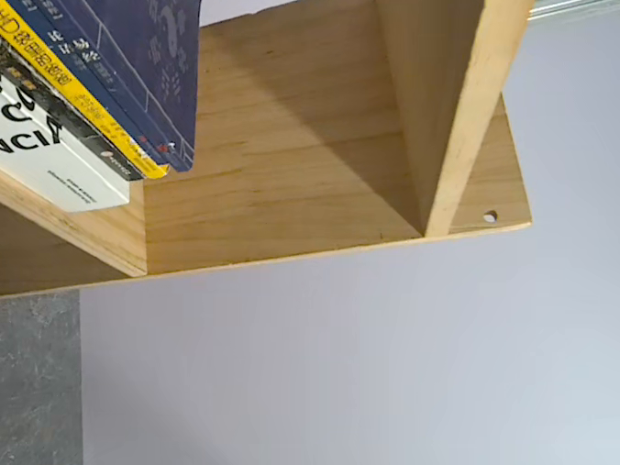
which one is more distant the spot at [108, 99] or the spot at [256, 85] the spot at [256, 85]
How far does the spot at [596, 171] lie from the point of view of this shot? 91 centimetres
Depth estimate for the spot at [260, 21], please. 52 centimetres
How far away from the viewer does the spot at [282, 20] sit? 51 centimetres
